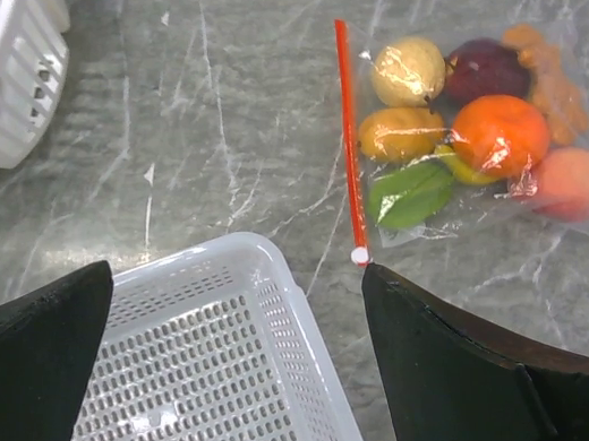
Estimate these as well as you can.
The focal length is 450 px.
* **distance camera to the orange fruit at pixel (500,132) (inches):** 16
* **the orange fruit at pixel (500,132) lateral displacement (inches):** right by 9
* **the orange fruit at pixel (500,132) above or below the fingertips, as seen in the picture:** above
